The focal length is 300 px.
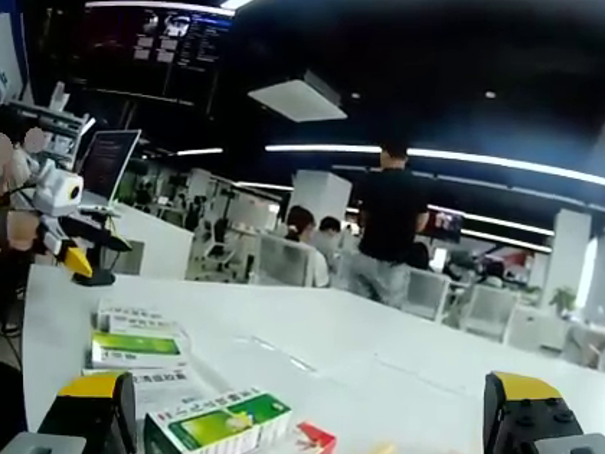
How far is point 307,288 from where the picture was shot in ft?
3.85

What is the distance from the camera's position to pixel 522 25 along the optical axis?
149.7 centimetres

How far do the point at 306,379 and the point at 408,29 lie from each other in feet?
9.07

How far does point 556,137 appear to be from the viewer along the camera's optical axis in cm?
267.6

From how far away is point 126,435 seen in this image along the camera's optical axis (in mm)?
67

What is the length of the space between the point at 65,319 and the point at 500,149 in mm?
4648

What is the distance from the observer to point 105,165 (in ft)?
2.65

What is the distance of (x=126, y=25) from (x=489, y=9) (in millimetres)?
2327

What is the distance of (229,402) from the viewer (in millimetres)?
226

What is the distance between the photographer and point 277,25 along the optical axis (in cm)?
247.9

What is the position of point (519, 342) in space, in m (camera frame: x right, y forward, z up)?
(2.304, 2.471, -1.195)

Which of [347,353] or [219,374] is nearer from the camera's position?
[219,374]

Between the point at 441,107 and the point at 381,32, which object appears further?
the point at 441,107

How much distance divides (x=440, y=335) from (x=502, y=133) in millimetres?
3492

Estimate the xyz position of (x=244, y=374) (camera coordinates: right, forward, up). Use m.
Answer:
(-0.082, 0.385, -0.204)

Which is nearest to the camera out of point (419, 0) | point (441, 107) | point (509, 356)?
point (509, 356)

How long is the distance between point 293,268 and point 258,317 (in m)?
1.28

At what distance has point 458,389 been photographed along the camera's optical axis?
1.475 feet

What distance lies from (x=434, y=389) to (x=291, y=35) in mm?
3120

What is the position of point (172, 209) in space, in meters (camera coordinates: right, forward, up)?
(-2.176, 4.775, 0.306)

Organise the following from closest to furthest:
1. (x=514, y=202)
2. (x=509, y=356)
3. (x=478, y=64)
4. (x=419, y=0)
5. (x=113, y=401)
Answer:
1. (x=113, y=401)
2. (x=509, y=356)
3. (x=419, y=0)
4. (x=478, y=64)
5. (x=514, y=202)

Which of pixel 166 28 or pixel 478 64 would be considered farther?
pixel 478 64

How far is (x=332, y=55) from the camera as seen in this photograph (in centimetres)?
284.0
